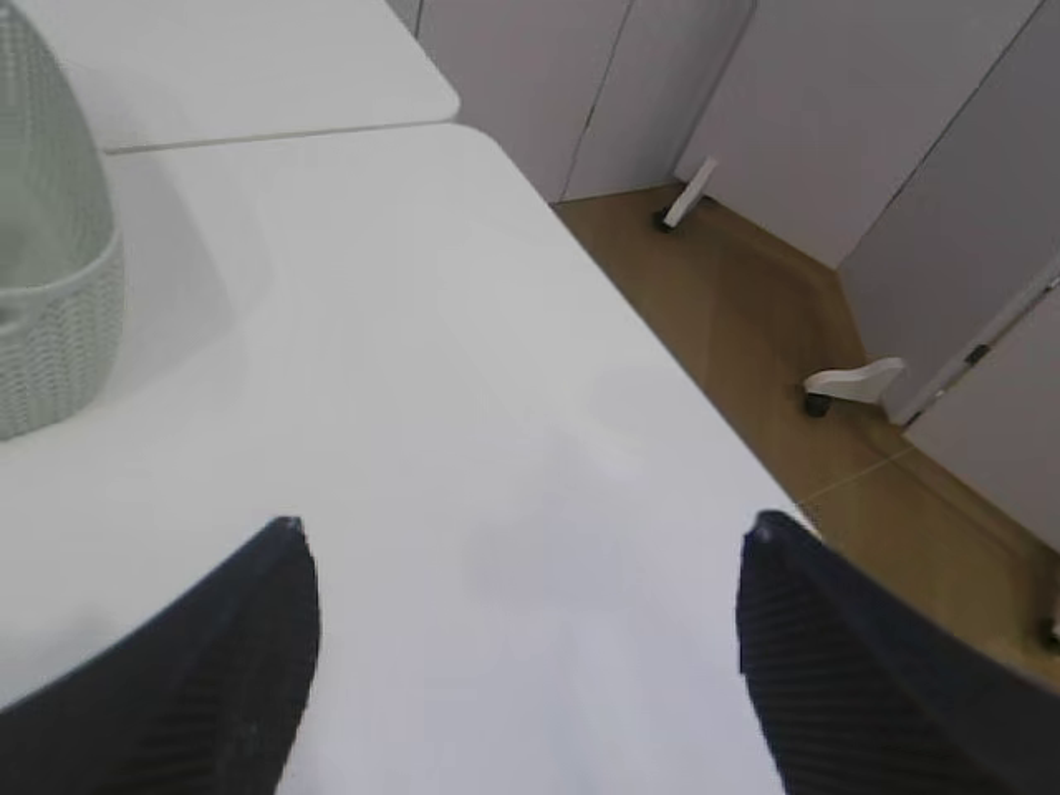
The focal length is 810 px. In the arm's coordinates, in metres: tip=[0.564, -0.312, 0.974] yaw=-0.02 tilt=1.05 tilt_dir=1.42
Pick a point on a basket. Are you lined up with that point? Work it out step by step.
Basket: pixel (60, 240)
Spot straight below the gripper: (388, 775)
Error right in the image ≈ -0.175 m
Error up in the image ≈ 0.234 m
Image right, in the arm's axes = (cos(yaw), sin(yaw)) = (cos(-0.02), sin(-0.02)) = (1.000, -0.020)
Image up, in the arm's axes = (-sin(yaw), cos(yaw)) = (0.020, 1.000)
Move = error right · image right + error up · image up = -0.175 · (1.000, -0.020) + 0.234 · (0.020, 1.000) = (-0.170, 0.238) m
New position = tip + move = (0.564, -0.312) + (-0.170, 0.238) = (0.394, -0.074) m
Distance to move = √((-0.170)² + 0.238²) = 0.292 m
Lined up (within 0.02 m)? 0.292 ≥ 0.02, so no
